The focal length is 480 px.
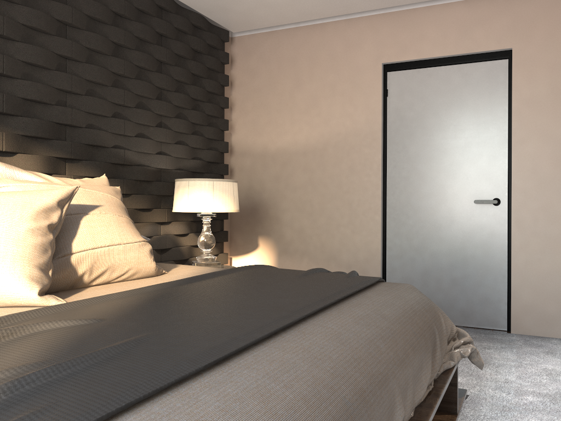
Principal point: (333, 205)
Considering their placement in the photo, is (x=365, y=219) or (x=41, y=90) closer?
(x=41, y=90)

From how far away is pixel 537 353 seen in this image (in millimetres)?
3055

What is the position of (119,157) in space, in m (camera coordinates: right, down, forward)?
(-1.41, -0.32, 3.19)

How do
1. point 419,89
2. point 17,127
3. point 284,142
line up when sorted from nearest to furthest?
point 17,127
point 419,89
point 284,142

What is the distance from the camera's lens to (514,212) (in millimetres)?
3527

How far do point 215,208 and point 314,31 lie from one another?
6.22 feet

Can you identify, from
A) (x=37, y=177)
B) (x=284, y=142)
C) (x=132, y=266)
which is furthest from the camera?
(x=284, y=142)

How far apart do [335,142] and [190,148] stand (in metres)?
1.18

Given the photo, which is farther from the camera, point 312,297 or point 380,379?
point 312,297

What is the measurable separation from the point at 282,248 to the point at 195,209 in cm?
123

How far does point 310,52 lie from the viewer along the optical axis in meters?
4.19

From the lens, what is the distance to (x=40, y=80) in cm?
271

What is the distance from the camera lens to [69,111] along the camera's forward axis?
284cm

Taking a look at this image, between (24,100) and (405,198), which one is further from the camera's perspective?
(405,198)

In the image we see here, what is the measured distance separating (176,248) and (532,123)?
2817 mm

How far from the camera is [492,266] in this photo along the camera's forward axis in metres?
3.64

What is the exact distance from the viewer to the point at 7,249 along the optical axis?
1.42 m

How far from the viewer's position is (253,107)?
4416 mm

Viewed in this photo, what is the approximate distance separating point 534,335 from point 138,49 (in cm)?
347

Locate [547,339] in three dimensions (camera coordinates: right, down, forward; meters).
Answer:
(1.50, 0.94, 3.37)

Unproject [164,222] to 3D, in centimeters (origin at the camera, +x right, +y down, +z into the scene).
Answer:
(-128, 12, 363)

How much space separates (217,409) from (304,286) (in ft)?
3.01

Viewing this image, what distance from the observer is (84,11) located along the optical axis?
2.95 meters
